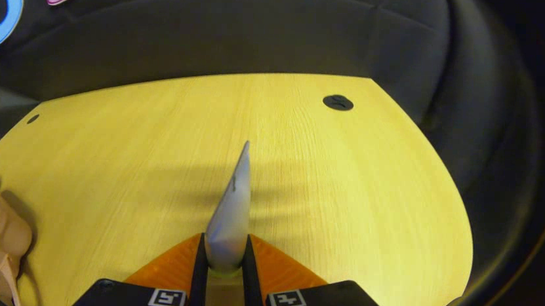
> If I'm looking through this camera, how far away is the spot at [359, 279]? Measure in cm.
13.3 cm.
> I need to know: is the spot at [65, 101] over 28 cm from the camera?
Yes.
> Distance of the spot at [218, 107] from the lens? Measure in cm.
31.0 cm.
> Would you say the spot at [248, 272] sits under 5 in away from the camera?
Yes.
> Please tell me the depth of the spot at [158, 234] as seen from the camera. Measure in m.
0.156 m.
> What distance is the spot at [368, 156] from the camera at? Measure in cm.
24.0 cm.
